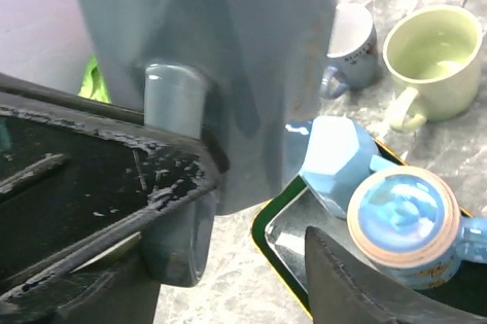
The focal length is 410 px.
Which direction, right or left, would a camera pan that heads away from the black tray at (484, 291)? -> left
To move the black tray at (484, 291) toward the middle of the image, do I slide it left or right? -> left
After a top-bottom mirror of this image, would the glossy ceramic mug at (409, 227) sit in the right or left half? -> right
